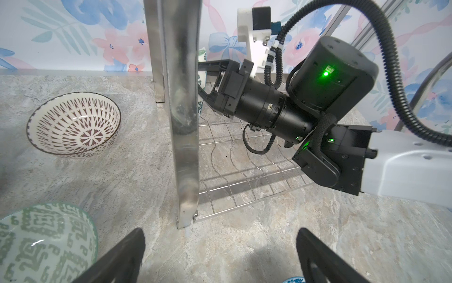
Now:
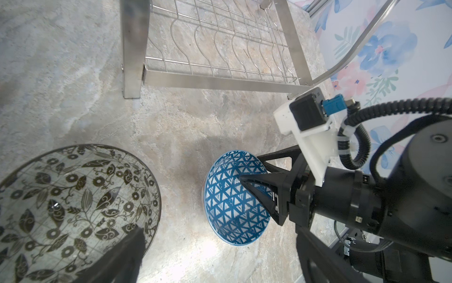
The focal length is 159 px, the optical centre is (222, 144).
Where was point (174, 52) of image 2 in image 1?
[214, 169]
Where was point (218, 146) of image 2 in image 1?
[267, 259]
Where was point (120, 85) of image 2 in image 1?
[175, 216]
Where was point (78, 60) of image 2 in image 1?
[145, 204]
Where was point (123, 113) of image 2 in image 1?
[177, 244]
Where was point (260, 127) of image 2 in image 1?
[309, 221]
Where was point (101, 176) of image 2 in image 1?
out of view
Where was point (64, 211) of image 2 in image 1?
out of view
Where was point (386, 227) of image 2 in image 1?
moved
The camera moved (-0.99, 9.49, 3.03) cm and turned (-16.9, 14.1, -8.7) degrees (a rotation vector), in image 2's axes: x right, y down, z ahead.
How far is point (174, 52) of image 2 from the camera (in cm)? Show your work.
Same point in image 1: (214, 169)
Lens distortion: small, but non-square pixels can throw off triangulation
Depth by eye ≈ 28.0 cm
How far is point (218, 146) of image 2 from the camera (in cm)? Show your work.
Same point in image 1: (267, 259)
Lens distortion: small, but non-square pixels can throw off triangulation
Depth by eye ≈ 28.3 cm
